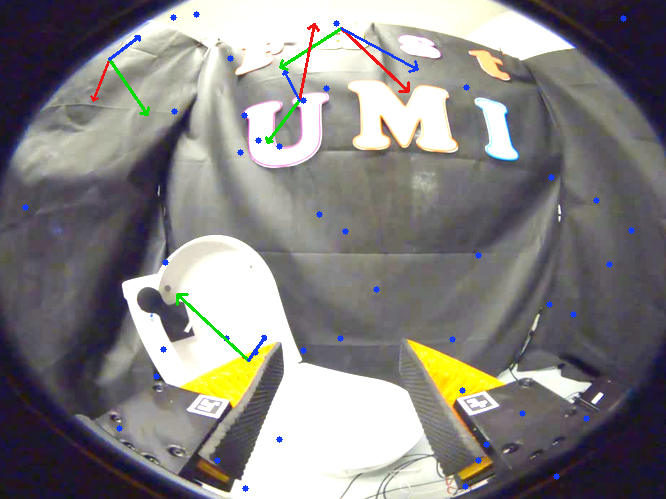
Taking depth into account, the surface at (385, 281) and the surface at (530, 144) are 34.4 inches apart.
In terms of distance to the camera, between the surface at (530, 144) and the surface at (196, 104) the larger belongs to the surface at (196, 104).
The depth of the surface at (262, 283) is 22.9 inches.
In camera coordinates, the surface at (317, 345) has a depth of 30.7 inches.
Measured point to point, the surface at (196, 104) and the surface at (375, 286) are 44.8 inches apart.
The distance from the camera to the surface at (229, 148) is 28.6 inches.
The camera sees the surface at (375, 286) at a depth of 29.4 inches.
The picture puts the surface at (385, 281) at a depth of 29.3 inches.
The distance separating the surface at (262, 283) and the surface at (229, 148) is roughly 22.5 inches.
